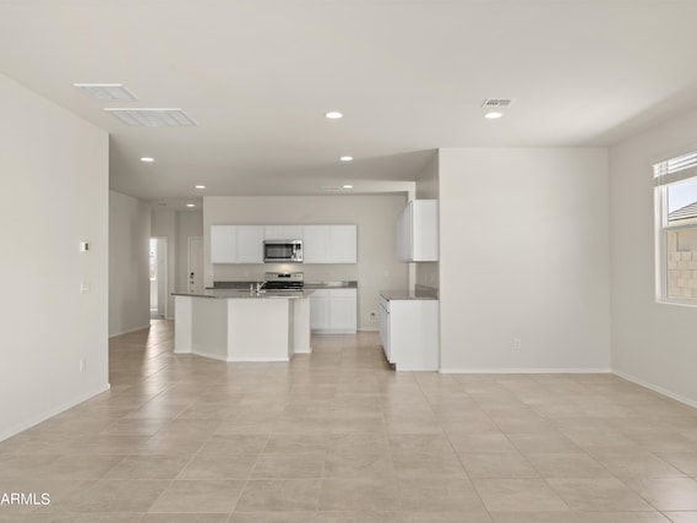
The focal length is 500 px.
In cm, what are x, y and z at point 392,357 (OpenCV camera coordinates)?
(54, 118, 616)

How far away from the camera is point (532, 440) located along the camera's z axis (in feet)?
11.9

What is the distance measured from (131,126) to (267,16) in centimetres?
271

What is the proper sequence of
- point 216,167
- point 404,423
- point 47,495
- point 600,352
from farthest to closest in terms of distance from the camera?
point 216,167, point 600,352, point 404,423, point 47,495

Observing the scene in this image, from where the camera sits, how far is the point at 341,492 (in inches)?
110

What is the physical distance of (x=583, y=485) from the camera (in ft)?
9.32

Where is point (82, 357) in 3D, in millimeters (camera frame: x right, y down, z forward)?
(-2538, 913, 4806)

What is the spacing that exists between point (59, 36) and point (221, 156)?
3317 millimetres

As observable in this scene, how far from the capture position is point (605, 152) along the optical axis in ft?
19.8

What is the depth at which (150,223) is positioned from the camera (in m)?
11.0

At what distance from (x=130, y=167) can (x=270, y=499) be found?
565 centimetres

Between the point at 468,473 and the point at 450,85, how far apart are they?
2846mm

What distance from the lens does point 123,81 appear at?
381cm

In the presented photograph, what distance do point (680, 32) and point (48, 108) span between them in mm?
4773

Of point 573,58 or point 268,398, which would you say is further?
point 268,398

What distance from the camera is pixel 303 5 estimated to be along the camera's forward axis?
9.04 ft

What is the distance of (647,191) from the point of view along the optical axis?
521 cm

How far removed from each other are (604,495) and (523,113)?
130 inches

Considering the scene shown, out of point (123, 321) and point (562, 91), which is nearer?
point (562, 91)

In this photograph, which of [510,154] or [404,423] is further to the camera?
[510,154]

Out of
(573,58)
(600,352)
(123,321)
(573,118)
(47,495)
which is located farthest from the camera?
(123,321)

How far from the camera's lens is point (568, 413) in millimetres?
4299

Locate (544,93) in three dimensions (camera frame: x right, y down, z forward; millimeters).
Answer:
(1628, -1394, 4134)
